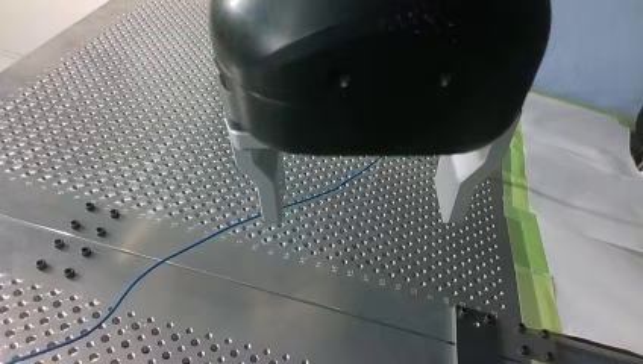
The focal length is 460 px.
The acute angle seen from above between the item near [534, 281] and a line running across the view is 79°.
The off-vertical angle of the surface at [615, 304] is 89°.
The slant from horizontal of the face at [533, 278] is 0°.
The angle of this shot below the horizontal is 41°.
